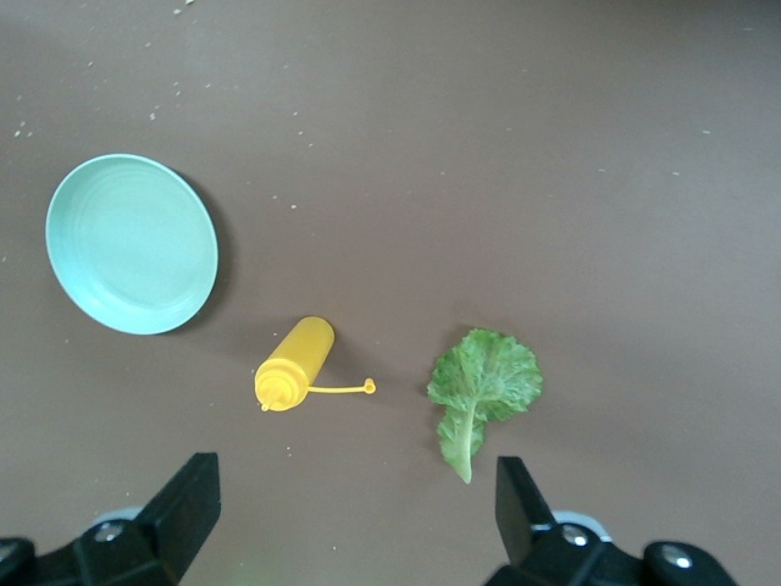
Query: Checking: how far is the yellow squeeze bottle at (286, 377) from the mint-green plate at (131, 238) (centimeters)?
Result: 28.4 centimeters.
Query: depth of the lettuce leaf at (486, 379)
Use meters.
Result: 0.523 meters.
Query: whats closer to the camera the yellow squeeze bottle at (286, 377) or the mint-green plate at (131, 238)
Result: The yellow squeeze bottle.
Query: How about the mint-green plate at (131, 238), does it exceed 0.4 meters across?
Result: No.
